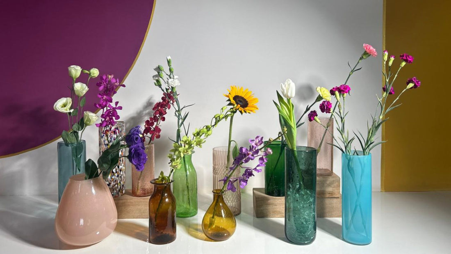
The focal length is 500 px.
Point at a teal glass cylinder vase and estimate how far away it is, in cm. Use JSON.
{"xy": [300, 195], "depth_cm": 129.7}
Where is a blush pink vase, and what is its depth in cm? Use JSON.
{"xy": [85, 211], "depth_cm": 127.6}
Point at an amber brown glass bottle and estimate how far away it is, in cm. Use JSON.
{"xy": [162, 214], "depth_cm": 130.2}
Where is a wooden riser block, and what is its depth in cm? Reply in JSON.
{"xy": [279, 205], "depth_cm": 149.2}
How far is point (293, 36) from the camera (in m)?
1.676
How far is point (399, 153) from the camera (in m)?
1.709
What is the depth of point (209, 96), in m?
1.690
